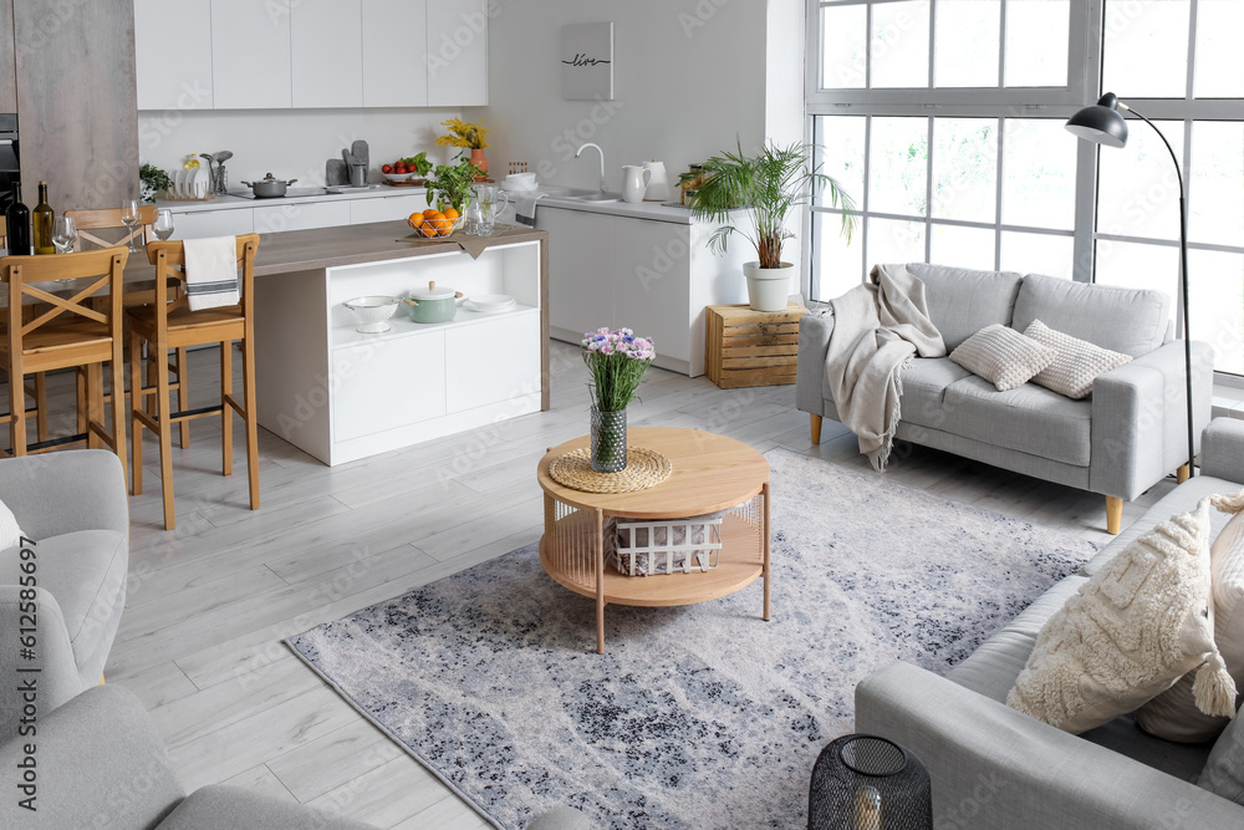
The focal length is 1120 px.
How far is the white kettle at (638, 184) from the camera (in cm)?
615.2
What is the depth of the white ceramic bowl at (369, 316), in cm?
452.3
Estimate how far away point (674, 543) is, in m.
3.176
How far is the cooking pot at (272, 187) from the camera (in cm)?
632.8
